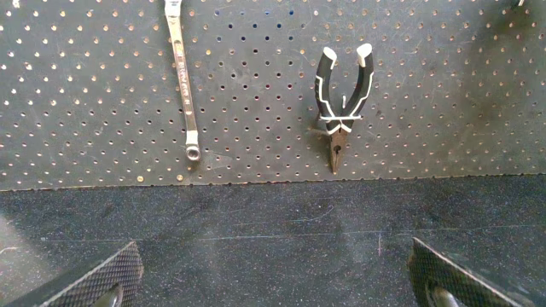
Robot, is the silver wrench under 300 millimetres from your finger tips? yes
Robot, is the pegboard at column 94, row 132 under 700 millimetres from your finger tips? yes
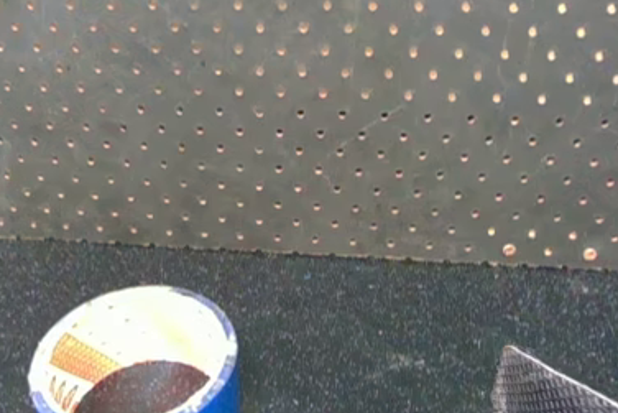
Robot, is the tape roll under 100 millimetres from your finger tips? no
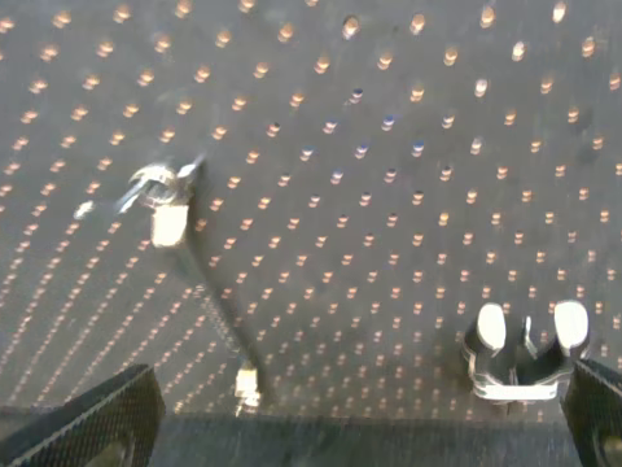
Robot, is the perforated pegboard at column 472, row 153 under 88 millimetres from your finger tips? no
